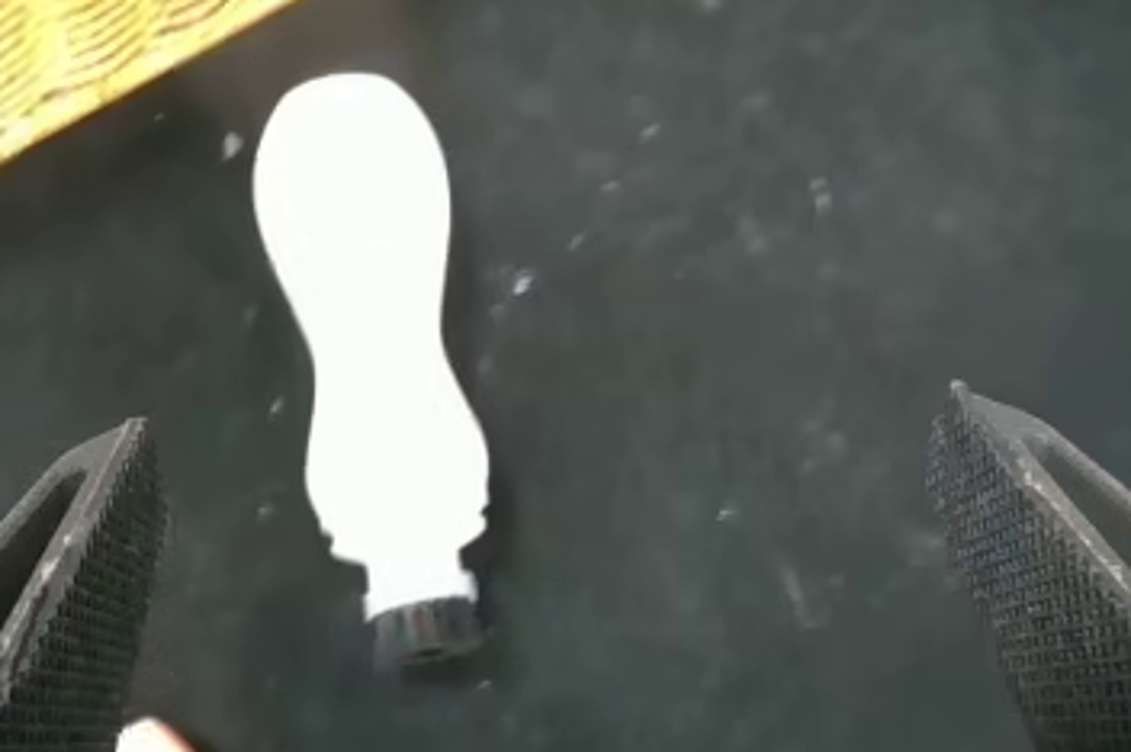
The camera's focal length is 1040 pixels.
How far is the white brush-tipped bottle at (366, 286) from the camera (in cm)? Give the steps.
True size: about 14.7 cm
Edges: (332, 75), (428, 655)
Size in pixels = sqrt((428 - 332)^2 + (655 - 75)^2) = 588 px
Depth = focal length * true size / size in pixels = 1040 * 14.7 / 588 = 26.0 cm
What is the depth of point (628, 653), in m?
0.267
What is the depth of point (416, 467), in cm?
24.5
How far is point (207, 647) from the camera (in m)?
0.257
